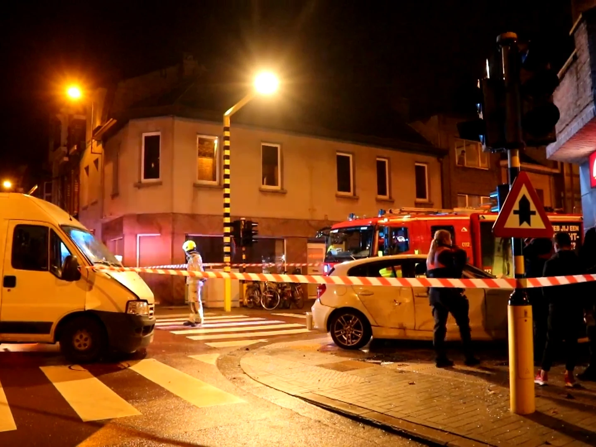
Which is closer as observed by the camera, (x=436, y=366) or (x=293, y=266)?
(x=436, y=366)

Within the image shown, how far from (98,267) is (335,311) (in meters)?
3.70

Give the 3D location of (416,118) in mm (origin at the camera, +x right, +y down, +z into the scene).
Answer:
(6102, -5438, 29068)

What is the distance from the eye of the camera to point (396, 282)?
7.47 meters

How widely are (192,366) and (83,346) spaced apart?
5.08 feet

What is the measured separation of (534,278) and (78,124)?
26.0 m

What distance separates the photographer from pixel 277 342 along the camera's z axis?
10.4 m

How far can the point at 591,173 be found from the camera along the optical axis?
896 centimetres

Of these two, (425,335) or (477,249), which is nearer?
(425,335)

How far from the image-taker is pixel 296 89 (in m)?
25.9

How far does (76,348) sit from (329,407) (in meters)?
4.12

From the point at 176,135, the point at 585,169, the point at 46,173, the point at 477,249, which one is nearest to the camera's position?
the point at 585,169

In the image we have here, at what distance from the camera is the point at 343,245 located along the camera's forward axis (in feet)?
50.4

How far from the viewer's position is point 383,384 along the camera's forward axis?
6.55 m

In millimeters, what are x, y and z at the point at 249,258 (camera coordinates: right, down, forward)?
(-1849, 1358, 21739)

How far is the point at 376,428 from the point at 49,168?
33625mm

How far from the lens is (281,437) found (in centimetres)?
478

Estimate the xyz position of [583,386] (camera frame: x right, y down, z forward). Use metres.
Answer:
(3.16, 1.81, 6.20)

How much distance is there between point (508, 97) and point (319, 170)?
59.3 ft

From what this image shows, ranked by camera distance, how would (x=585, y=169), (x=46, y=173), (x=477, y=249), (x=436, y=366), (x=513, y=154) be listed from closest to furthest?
(x=513, y=154)
(x=436, y=366)
(x=585, y=169)
(x=477, y=249)
(x=46, y=173)

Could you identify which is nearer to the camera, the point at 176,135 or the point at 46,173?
the point at 176,135

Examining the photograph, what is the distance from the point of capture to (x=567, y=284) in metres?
6.18

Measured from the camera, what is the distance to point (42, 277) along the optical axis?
8.01 meters
